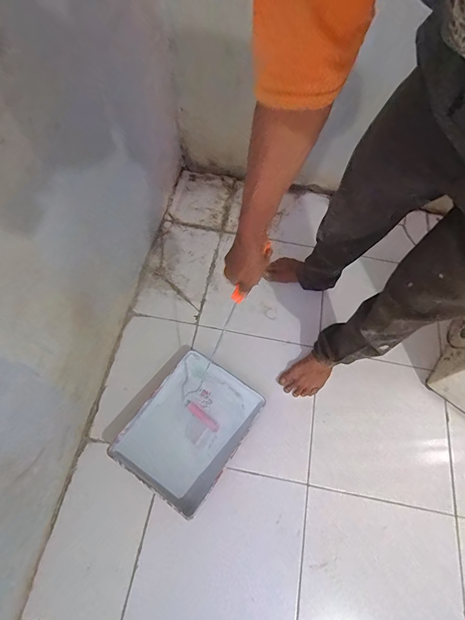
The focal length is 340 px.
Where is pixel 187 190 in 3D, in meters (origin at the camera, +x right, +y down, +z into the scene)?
(-0.182, -0.484, 1.367)

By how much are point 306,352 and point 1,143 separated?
2.959ft

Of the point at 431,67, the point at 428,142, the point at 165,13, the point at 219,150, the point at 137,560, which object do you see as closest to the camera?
the point at 431,67

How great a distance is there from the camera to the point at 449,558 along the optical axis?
0.875 metres

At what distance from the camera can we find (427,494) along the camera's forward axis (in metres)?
0.944

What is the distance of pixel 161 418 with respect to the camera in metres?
0.948

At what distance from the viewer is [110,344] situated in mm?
1043

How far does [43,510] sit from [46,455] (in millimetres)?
159

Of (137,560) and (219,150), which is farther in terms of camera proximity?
(219,150)

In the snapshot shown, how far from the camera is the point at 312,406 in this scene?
101.6 cm

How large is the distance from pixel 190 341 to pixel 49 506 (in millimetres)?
564

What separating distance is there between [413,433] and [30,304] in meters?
1.073

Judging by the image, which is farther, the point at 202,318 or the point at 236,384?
the point at 202,318

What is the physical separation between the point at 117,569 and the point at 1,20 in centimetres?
110.3

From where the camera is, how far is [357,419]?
101.4 cm

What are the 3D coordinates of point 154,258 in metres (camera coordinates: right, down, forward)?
(-0.281, -0.187, 1.217)

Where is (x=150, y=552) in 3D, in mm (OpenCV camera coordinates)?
(-203, 602, 835)

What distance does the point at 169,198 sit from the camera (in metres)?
1.329

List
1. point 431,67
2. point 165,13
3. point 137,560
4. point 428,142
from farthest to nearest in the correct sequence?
point 165,13 → point 137,560 → point 428,142 → point 431,67

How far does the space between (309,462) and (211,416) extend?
0.305m

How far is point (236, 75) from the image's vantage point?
42.60 inches

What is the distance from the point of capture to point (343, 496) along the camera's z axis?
93.1 cm

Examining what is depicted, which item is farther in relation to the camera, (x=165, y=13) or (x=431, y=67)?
(x=165, y=13)
